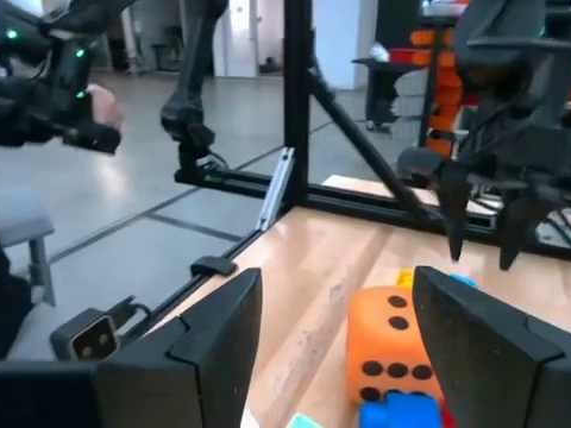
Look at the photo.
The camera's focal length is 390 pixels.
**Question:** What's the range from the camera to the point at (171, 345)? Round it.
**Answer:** 6 cm.

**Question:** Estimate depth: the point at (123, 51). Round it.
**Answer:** 593 cm.

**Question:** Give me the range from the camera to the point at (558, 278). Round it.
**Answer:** 49 cm.

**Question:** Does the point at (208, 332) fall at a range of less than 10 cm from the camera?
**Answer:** Yes.

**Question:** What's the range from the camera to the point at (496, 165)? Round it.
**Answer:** 33 cm.

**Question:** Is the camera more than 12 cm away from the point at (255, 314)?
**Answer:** No.

